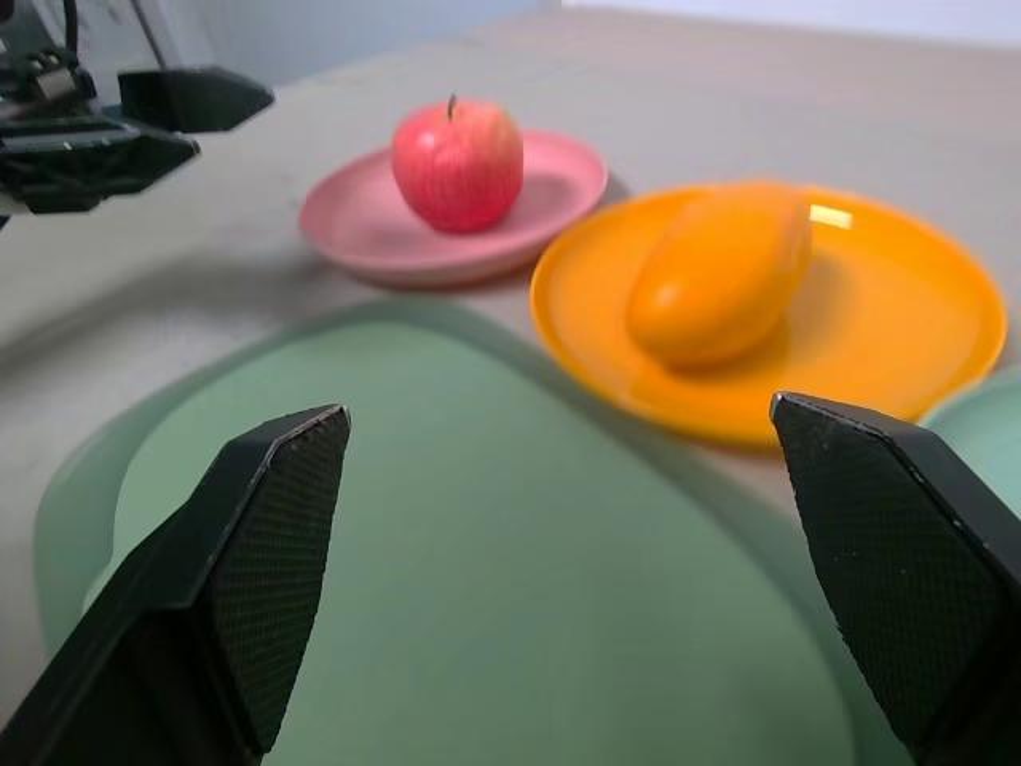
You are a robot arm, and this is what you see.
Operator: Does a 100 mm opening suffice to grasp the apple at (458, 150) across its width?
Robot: Yes
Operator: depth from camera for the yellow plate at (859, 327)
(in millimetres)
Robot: Around 261 mm.
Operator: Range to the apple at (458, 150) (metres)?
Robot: That's 0.337 m.
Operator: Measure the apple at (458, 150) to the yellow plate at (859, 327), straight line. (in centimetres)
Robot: I'd say 21.4 cm.
